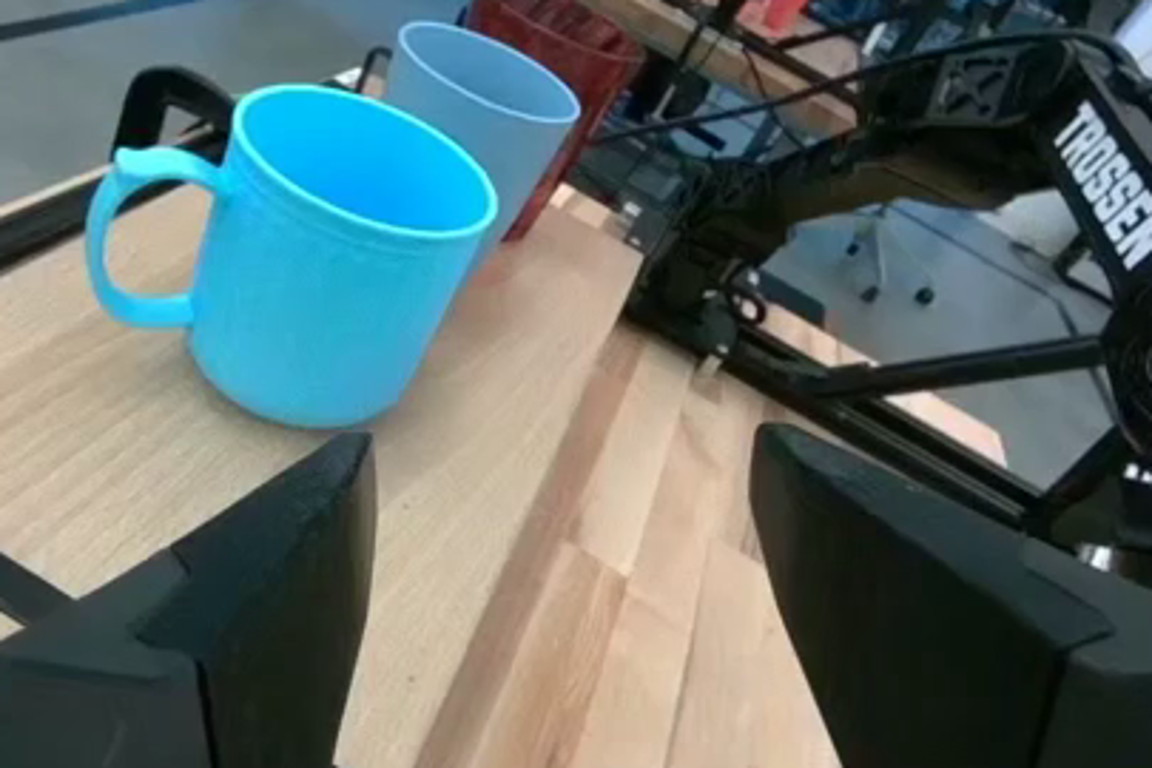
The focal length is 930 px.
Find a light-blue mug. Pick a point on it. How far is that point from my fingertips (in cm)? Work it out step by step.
Where the fingertips would meet: pixel (561, 470), depth: about 11.0 cm
Light-blue mug: pixel (368, 246), depth: about 26.3 cm
Ahead = object depth - fingertip depth = 26.3 - 11.0 = 15.3 cm
Right of the fingertips: about -4.1 cm
Down from the fingertips: about -3.7 cm
Total distance = sqrt(ahead^2 + right^2 + down^2) = sqrt(15.3^2 + (-4.1)^2 + (-3.7)^2) = 16.3 cm
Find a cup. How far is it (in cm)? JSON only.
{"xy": [430, 89], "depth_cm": 34.3}
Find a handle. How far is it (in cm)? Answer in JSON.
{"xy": [140, 166], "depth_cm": 25.8}
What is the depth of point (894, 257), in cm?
449.7
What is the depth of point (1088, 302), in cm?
539.1
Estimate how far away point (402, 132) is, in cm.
32.3
